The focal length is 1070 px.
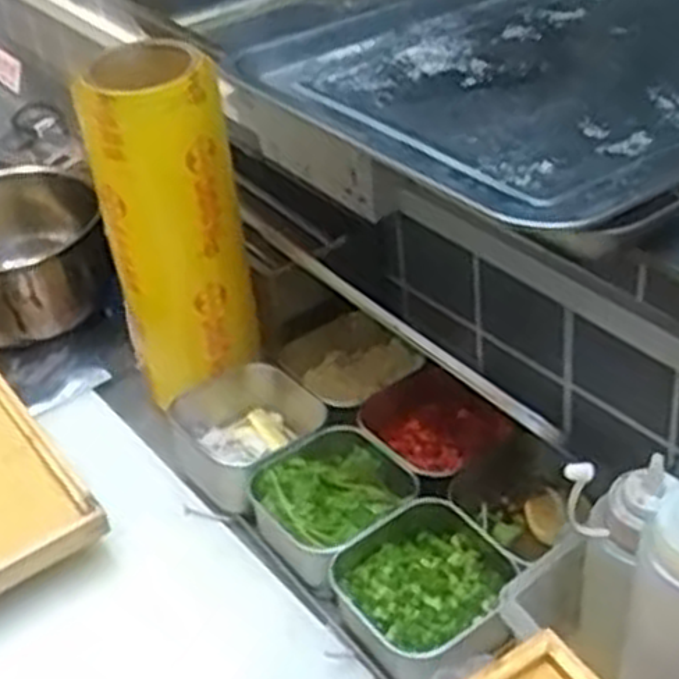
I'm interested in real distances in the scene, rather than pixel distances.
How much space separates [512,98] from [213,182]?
9.23 inches

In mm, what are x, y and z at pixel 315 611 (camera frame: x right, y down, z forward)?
(-17, 191, 760)

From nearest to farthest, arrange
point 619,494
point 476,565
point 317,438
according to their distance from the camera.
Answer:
point 619,494
point 476,565
point 317,438

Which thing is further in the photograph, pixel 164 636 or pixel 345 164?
pixel 345 164

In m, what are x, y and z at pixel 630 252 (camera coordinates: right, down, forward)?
(0.174, -0.052, 0.635)

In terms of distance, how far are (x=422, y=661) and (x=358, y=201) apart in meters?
0.384

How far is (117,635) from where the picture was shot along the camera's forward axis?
31.68 inches

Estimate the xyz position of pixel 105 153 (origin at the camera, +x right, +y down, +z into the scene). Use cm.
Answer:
(-17.0, -13.5, 77.9)

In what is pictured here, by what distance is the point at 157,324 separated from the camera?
87.3 centimetres

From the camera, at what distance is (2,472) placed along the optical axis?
83.7cm

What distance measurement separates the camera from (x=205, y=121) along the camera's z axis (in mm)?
780

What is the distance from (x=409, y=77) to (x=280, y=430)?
32.4cm

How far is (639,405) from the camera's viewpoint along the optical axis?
76.5 centimetres

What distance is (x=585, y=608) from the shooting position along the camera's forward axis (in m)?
0.713

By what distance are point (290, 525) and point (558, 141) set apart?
1.094 ft

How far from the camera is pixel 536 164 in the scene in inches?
24.44

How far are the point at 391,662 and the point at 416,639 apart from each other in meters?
0.026

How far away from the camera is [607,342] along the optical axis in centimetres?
75.4

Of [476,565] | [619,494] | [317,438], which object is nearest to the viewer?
[619,494]

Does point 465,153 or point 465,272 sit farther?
point 465,272

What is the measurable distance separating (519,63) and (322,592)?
40.2 centimetres

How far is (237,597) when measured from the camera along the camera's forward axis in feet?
2.594

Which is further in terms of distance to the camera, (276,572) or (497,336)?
(497,336)
